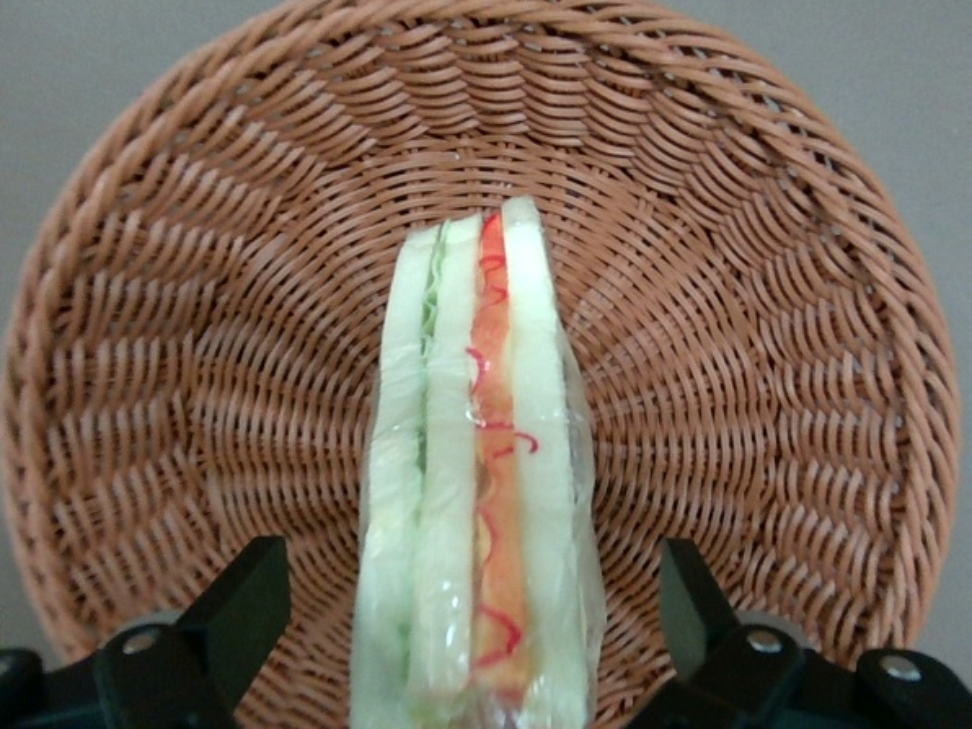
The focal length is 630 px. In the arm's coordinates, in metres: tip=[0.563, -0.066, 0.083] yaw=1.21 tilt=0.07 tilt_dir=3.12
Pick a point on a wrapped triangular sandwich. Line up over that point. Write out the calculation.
Wrapped triangular sandwich: at (480, 467)
Going straight down, the gripper lands at: (479, 548)
Offset right in the image ≈ 0.002 m
Offset up in the image ≈ 0.025 m
Image right, in the arm's axes = (cos(yaw), sin(yaw)) = (cos(1.21), sin(1.21)) = (0.353, 0.936)
Image up, in the arm's axes = (-sin(yaw), cos(yaw)) = (-0.936, 0.353)
Move = offset right × image right + offset up × image up = 0.002 × (0.353, 0.936) + 0.025 × (-0.936, 0.353) = (-0.023, 0.011) m
New position = tip + move = (0.563, -0.066) + (-0.023, 0.011) = (0.540, -0.055) m
Distance to move = √((-0.023)² + 0.011²) = 0.025 m
Lined up already (within 0.02 m)? 0.025 ≥ 0.02, so no
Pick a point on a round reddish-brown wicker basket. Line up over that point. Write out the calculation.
Round reddish-brown wicker basket: at (180, 307)
Going straight down, the gripper lands at: (479, 548)
Offset right in the image ≈ -0.111 m
Offset up in the image ≈ 0.061 m
Image right, in the arm's axes = (cos(yaw), sin(yaw)) = (cos(1.21), sin(1.21)) = (0.353, 0.936)
Image up, in the arm's axes = (-sin(yaw), cos(yaw)) = (-0.936, 0.353)
Move = offset right × image right + offset up × image up = -0.111 × (0.353, 0.936) + 0.061 × (-0.936, 0.353) = (-0.096, -0.082) m
New position = tip + move = (0.563, -0.066) + (-0.096, -0.082) = (0.467, -0.148) m
Distance to move = √((-0.096)² + (-0.082)²) = 0.126 m
Lined up already (within 0.02 m)? 0.126 ≥ 0.02, so no
